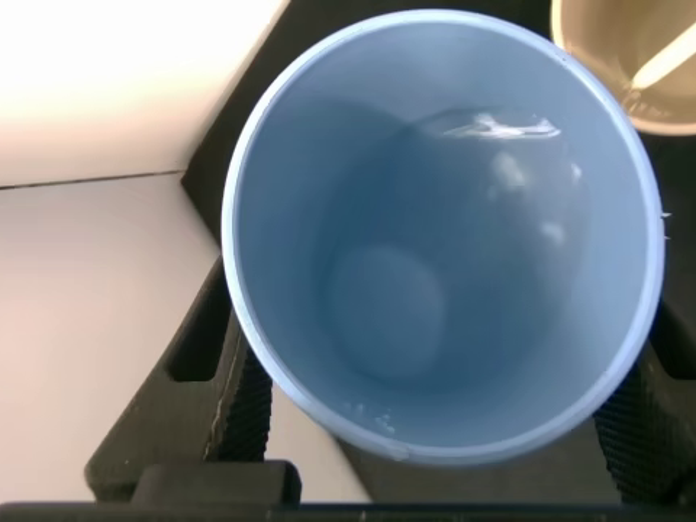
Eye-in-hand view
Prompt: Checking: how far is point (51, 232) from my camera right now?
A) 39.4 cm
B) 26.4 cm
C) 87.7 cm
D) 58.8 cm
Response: A

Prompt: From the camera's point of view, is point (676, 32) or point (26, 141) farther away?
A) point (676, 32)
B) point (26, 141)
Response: B

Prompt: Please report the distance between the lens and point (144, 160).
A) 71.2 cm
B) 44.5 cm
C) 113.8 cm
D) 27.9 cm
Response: B

